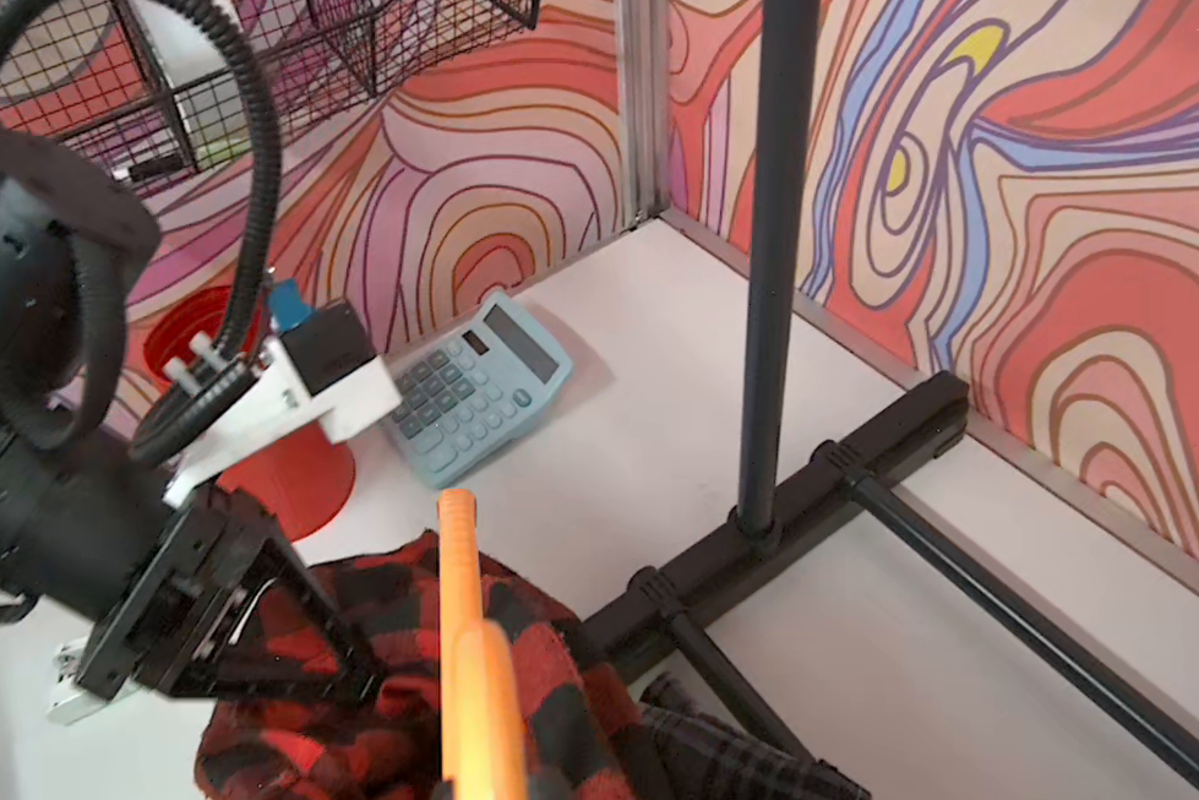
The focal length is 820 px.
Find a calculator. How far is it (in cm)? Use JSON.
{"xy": [481, 385], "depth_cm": 67.1}
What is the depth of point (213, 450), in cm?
31.0
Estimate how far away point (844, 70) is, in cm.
62.7
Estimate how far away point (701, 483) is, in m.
0.601
